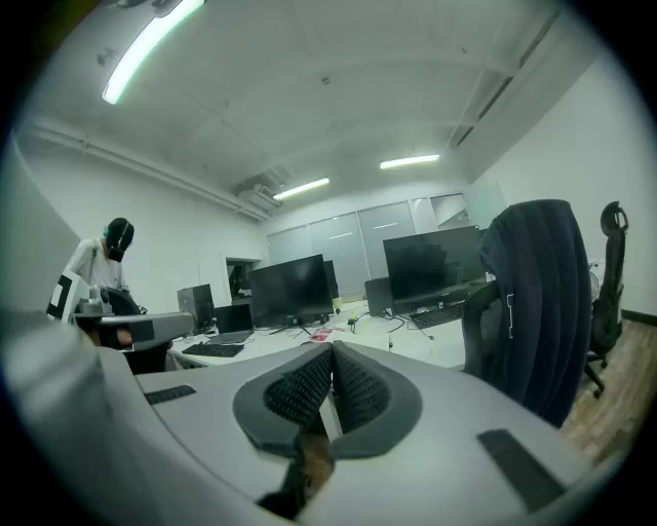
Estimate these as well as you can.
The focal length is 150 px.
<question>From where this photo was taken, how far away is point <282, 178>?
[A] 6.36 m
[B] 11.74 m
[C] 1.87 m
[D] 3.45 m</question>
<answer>D</answer>
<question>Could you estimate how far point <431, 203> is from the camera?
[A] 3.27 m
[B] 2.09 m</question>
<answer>A</answer>
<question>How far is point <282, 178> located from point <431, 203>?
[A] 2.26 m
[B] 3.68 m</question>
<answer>B</answer>
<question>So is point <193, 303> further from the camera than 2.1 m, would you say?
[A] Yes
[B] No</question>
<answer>B</answer>
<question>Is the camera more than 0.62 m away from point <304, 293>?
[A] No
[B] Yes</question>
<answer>B</answer>
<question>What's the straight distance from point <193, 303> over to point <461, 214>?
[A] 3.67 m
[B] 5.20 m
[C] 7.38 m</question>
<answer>B</answer>
